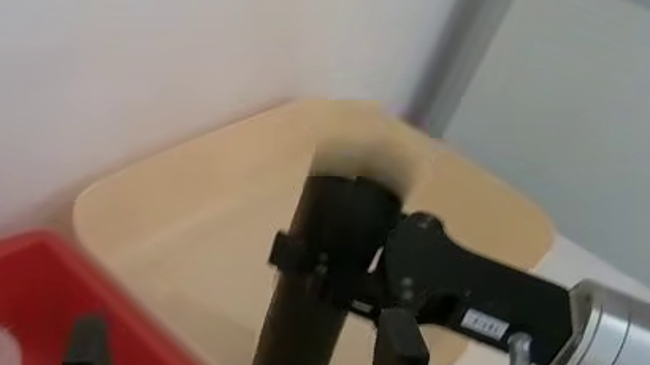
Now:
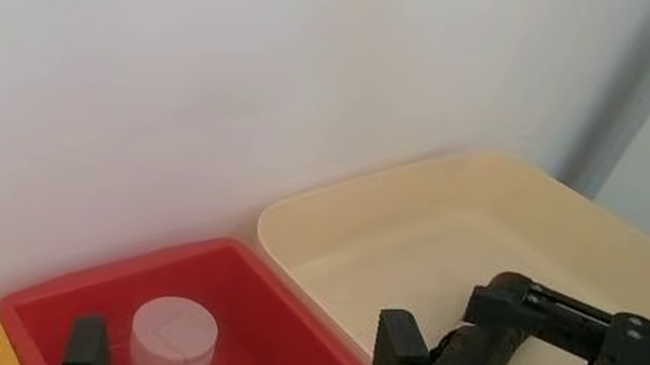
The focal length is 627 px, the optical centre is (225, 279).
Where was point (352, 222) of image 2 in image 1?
[193, 189]
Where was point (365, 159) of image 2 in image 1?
[199, 118]
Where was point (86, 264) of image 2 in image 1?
out of view
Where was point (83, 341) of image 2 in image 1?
on the gripper
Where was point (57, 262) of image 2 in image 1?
out of view
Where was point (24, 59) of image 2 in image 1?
out of view
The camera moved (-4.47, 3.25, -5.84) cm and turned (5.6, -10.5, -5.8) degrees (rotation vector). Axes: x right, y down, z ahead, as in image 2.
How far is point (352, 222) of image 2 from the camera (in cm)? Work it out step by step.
Same point in image 1: (193, 189)
Lens distortion: small
Corrected for the turn = (193, 189) rotated by (-5.6, 10.5, 5.8) degrees = (314, 254)
Parallax in x = 314 - 352 = -38 px
Pixels from centre = 314 - 225 = 89 px
Depth = (focal length * move right - pixels from centre * move ahead) / parallax = (627 * (-4.47) - 89 * (-5.84)) / (-38) = (-2802.69 - (-519.76)) / (-38) = -2282.93 / (-38) = 60.1 cm
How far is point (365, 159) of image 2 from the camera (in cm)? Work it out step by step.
Same point in image 1: (199, 118)
Lens distortion: small
Corrected for the turn = (199, 118) rotated by (-5.6, 10.5, 5.8) degrees = (327, 185)
Parallax in x = 327 - 365 = -38 px
Pixels from centre = 327 - 225 = 102 px
Depth = (focal length * move right - pixels from centre * move ahead) / parallax = (627 * (-4.47) - 102 * (-5.84)) / (-38) = (-2802.69 - (-595.68)) / (-38) = -2207.01 / (-38) = 58.1 cm
